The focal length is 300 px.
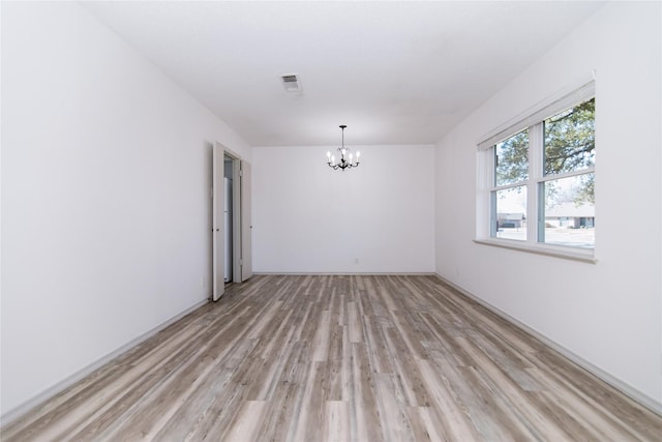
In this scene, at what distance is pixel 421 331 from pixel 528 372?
37.9 inches

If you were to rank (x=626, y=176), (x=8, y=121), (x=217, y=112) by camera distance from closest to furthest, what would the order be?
1. (x=8, y=121)
2. (x=626, y=176)
3. (x=217, y=112)

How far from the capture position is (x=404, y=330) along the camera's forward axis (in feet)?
9.91

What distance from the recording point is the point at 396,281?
18.2 feet

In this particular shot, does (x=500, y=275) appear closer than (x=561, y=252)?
No

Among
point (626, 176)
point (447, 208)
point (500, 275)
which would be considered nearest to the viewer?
point (626, 176)

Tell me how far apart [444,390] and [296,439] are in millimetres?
989

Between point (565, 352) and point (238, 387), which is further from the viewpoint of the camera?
point (565, 352)

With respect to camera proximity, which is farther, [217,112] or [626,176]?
[217,112]

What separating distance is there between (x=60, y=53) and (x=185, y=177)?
5.65 ft

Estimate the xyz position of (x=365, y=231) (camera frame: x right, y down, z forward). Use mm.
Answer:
(708, 211, 6215)

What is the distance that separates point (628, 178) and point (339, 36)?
2.28 meters

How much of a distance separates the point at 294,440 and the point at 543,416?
4.49 ft

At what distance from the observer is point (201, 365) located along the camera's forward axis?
90.7 inches

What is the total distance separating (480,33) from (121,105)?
3.02 m

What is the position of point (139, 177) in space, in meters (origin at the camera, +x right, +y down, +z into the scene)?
(-1.75, -0.40, 2.77)

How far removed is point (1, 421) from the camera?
1.59 metres

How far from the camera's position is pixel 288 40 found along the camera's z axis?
2.54 m

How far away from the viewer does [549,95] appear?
8.82 ft

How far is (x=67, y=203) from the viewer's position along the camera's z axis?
203 centimetres

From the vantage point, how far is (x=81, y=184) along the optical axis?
7.00 ft

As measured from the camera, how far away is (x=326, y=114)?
14.1 ft

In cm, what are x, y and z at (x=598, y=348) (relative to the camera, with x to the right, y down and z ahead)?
(189, 90, 215)
